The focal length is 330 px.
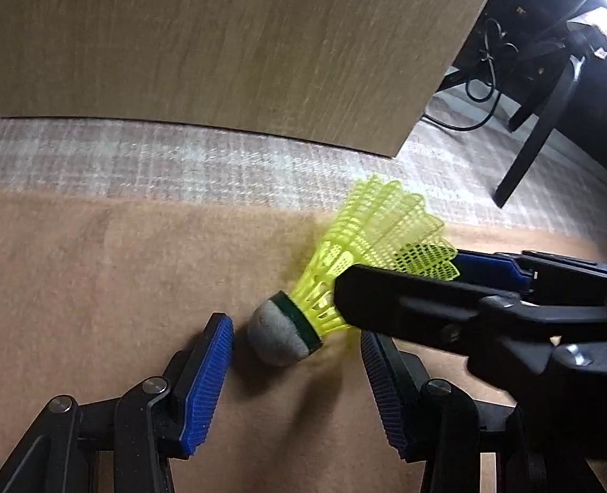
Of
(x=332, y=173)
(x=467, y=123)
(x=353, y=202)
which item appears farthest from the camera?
(x=467, y=123)

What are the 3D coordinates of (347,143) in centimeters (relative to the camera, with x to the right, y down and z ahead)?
(2.7, -6.3, 19.6)

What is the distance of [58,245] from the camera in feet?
0.357

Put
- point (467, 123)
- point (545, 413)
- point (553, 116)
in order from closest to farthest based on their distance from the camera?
1. point (545, 413)
2. point (553, 116)
3. point (467, 123)

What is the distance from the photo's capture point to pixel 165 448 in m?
0.064

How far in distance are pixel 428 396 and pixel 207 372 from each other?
0.061 meters

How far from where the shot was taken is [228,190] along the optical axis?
0.507 ft

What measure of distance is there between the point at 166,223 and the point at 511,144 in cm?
38.9

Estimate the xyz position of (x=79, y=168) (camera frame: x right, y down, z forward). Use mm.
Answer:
(-106, -36, 129)

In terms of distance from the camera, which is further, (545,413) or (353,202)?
(353,202)

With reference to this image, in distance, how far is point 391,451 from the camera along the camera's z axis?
4.75 inches

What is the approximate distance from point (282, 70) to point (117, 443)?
164mm

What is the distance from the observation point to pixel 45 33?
0.311ft

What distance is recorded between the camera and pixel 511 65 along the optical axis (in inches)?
8.79

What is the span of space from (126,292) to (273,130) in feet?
0.382

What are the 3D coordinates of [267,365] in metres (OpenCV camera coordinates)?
(-0.014, 0.045, 0.121)

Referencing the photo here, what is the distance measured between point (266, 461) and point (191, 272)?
7.9 centimetres

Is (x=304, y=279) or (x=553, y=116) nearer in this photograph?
(x=304, y=279)

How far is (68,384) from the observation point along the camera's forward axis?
0.292ft

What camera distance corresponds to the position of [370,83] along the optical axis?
164 mm

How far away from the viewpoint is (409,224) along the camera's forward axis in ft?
0.389

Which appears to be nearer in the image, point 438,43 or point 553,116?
point 438,43

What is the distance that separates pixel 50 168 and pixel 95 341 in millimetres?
87
